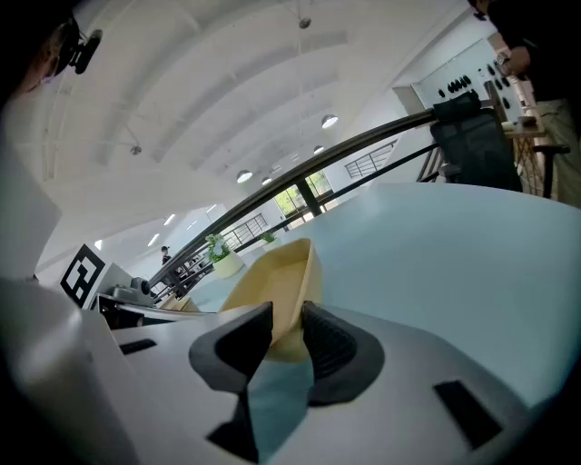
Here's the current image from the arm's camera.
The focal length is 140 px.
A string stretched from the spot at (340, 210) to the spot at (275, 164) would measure 5.9 m.
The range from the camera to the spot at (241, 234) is 5.3 m.
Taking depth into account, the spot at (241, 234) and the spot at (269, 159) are 3.3 m apart.
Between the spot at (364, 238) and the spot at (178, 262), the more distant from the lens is the spot at (178, 262).
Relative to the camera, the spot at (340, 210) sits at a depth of 0.5 m.
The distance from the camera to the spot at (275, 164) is 5.6 m.
